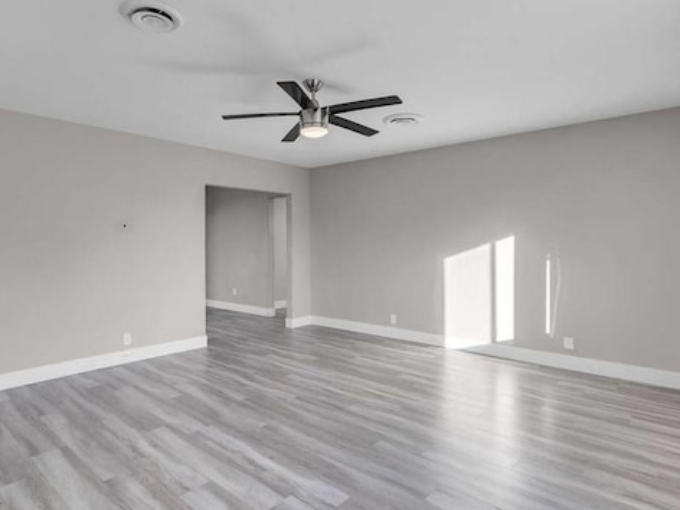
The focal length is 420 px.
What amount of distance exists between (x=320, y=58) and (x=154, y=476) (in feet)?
9.28

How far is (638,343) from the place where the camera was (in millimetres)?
4275

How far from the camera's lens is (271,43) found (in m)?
2.62

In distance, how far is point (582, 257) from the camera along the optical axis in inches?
180

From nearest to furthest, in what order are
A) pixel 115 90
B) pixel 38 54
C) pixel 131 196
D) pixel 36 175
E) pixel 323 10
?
1. pixel 323 10
2. pixel 38 54
3. pixel 115 90
4. pixel 36 175
5. pixel 131 196

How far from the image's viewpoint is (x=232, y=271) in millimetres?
8518

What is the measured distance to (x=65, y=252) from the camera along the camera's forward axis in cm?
421

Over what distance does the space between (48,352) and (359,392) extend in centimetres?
313

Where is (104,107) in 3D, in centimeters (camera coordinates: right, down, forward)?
(-220, -138, 379)

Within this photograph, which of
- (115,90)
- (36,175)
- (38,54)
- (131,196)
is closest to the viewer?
(38,54)

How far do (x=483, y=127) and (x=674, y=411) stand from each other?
10.1 ft

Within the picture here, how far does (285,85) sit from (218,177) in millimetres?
3202

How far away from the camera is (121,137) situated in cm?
464

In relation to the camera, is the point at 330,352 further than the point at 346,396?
Yes

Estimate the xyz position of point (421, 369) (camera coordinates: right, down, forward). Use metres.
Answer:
(0.86, 1.23, 4.60)

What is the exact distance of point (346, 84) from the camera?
3.30 m

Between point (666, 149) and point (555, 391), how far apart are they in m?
2.49

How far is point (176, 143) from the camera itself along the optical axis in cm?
514

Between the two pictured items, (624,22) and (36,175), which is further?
(36,175)

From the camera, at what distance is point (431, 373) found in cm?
444

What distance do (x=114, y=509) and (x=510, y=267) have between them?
4444 millimetres

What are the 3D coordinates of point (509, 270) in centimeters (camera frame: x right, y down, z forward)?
(197, 17, 505)
